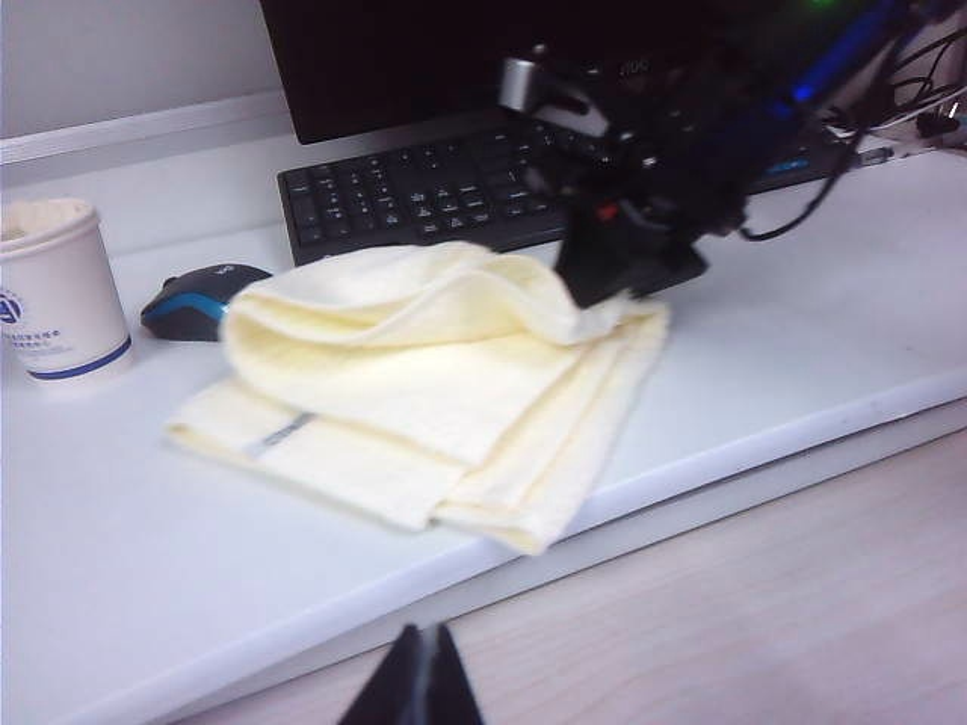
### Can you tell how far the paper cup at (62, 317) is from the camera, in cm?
Around 36.0 cm.

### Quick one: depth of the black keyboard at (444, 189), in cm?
Maybe 52.7 cm.

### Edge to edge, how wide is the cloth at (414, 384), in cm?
About 18.6 cm, judging by the image.

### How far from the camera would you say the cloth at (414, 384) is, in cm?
About 32.3 cm from the camera.

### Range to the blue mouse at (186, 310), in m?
Roughly 0.414 m from the viewpoint.

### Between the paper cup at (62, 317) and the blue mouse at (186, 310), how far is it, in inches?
2.7 in or so.

